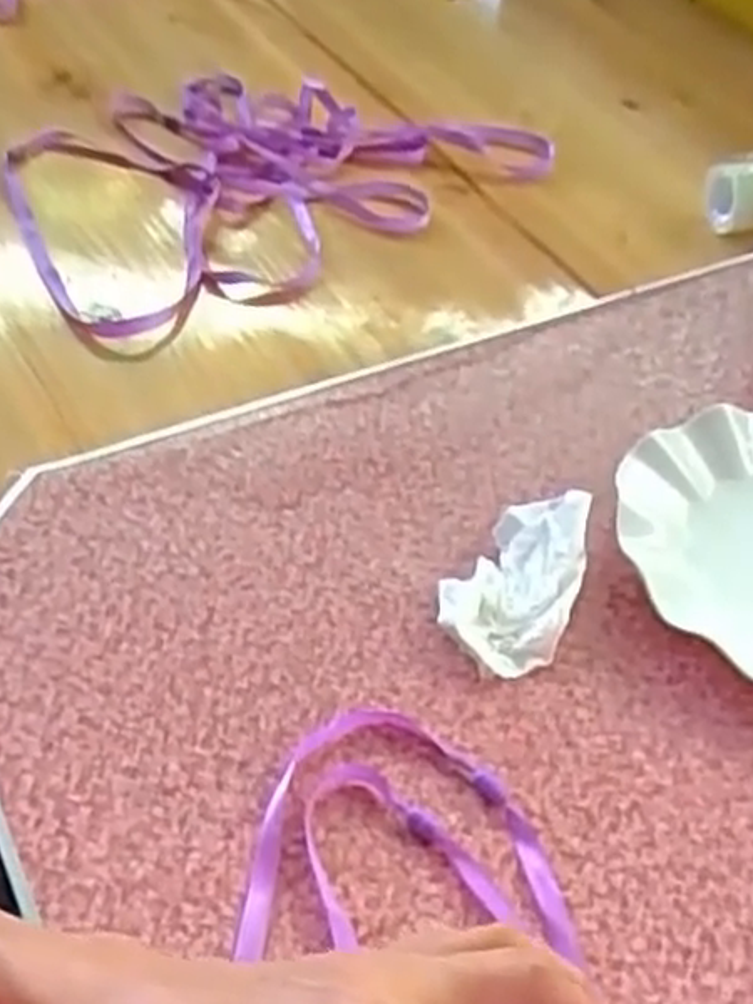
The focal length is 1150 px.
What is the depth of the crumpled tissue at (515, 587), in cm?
54.5
